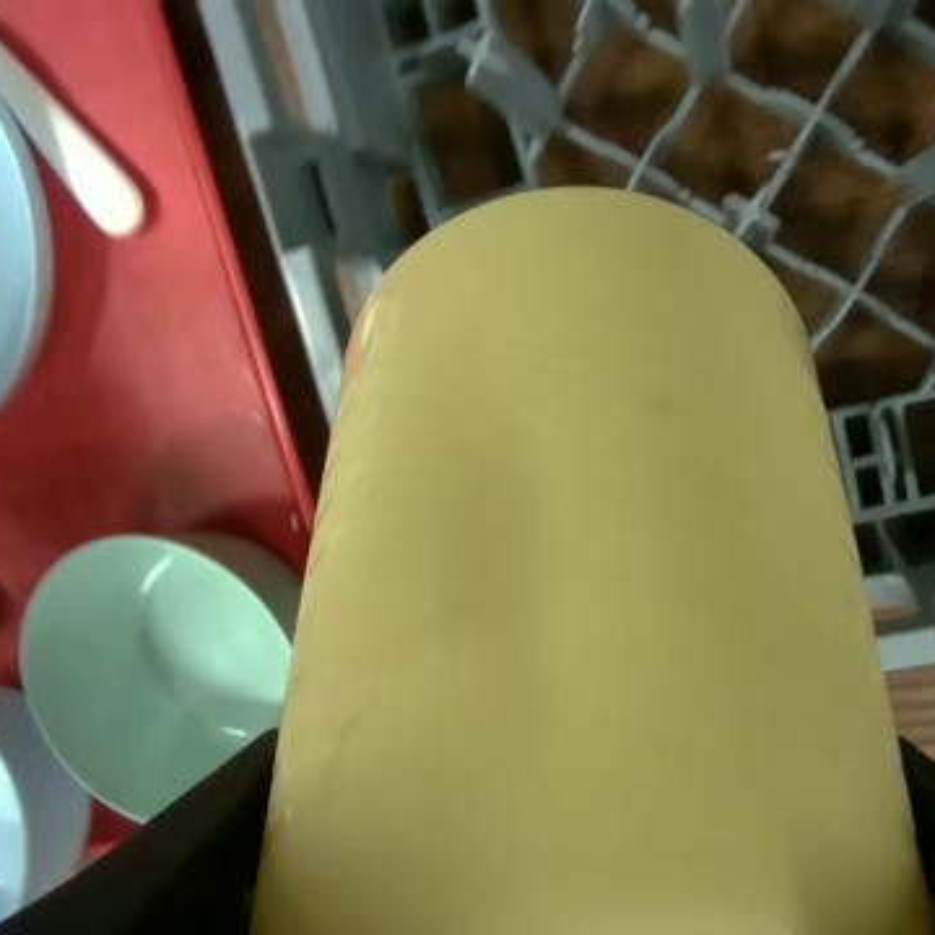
Operator: Does the TCP fall short of the white spoon after 17 centimetres along its heading?
(a) No
(b) Yes
Robot: (b) Yes
Operator: What translation, sideways and vertical only, points the jaws at the white spoon?
(a) right: 18 centimetres, up: 4 centimetres
(b) left: 18 centimetres, down: 4 centimetres
(c) left: 18 centimetres, up: 4 centimetres
(d) right: 18 centimetres, down: 4 centimetres
Robot: (c) left: 18 centimetres, up: 4 centimetres
